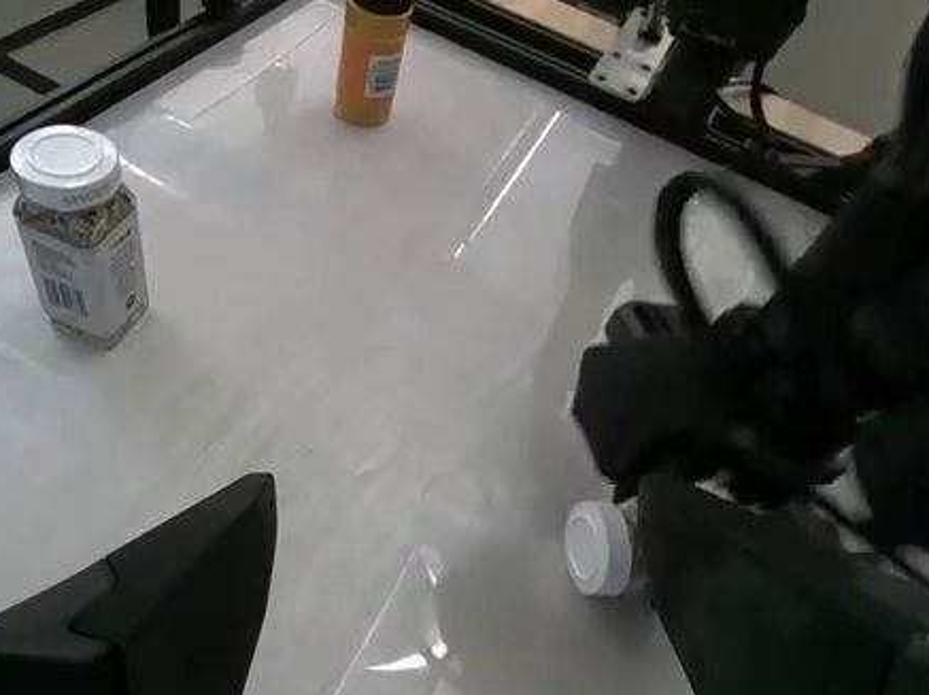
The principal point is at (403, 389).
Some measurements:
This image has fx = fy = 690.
camera frame is x forward, y left, z up. where is the white-capped jar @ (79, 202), in centimeters? [30.2, 14.2, 8.2]
so where's the lid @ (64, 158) relative to the camera? x, y, z please, in centimeters, axes x forward, y left, z up. [30.4, 15.0, 10.2]
